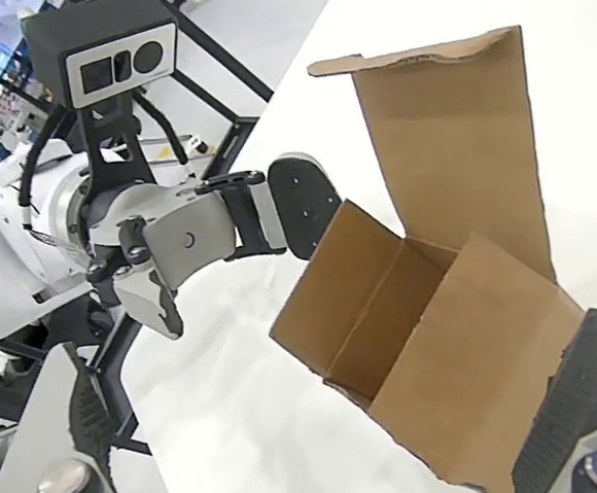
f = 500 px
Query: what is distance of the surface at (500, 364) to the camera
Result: Its depth is about 162mm.
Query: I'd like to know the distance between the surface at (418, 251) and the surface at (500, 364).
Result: Best guess: 73mm.
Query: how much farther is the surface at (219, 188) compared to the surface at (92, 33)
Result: 44mm.
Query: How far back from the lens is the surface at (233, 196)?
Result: I'd say 292mm.
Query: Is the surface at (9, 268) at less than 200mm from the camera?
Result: no
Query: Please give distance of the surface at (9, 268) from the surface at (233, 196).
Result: 204mm or so.
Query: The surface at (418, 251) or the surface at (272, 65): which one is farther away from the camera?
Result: The surface at (272, 65) is farther.
